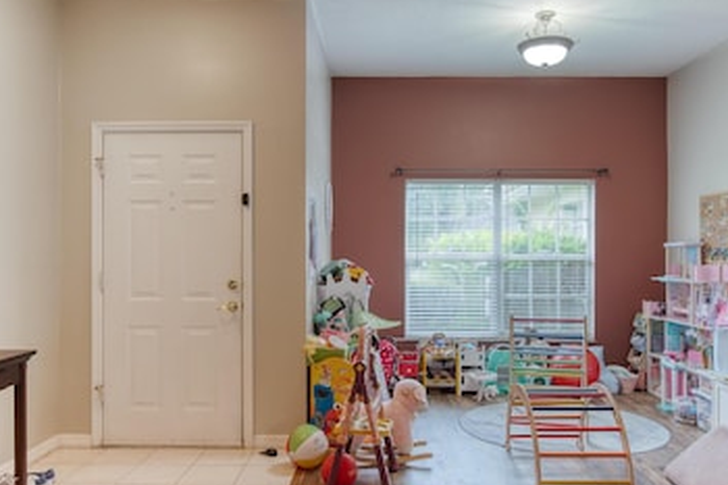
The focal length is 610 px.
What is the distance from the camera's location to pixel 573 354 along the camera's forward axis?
460 centimetres

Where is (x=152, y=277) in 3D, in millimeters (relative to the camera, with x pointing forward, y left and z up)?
(3875, 1340, -230)

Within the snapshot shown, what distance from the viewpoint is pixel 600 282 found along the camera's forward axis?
5.82 metres

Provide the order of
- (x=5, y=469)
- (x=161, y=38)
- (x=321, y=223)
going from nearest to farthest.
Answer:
(x=5, y=469) → (x=161, y=38) → (x=321, y=223)

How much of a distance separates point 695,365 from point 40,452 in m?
4.60

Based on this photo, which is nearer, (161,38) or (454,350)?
(161,38)

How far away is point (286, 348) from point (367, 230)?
7.25 ft

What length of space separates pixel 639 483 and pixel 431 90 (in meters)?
3.87

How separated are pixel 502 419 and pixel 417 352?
47.6 inches

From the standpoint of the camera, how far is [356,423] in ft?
11.4

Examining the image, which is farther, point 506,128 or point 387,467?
point 506,128

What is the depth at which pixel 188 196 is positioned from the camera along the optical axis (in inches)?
153

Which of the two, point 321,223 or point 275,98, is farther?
point 321,223

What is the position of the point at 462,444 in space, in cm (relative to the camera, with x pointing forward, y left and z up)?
(396, -65, -133)

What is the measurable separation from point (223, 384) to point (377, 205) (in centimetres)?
257

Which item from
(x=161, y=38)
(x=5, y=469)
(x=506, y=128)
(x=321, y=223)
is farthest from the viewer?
(x=506, y=128)

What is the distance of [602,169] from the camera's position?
5821 millimetres

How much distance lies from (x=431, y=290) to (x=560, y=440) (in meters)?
2.08

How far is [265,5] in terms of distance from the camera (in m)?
3.90

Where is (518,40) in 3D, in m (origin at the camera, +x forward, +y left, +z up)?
(4.84, -1.21, 1.57)

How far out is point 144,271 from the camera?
12.7 ft

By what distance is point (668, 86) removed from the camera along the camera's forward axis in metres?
5.84

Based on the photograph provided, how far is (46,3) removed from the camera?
3.80 meters
